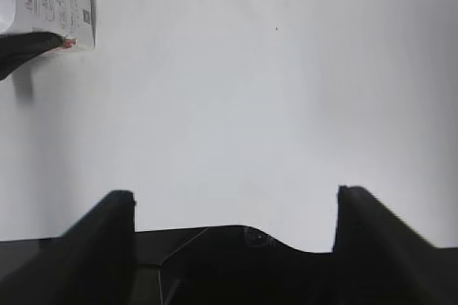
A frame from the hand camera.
Input: Estimate the gripper-frame move that brings the fingertips to the bottle at pixel (25, 1).
Output: 155 mm to the left / 12 mm up / 269 mm forward
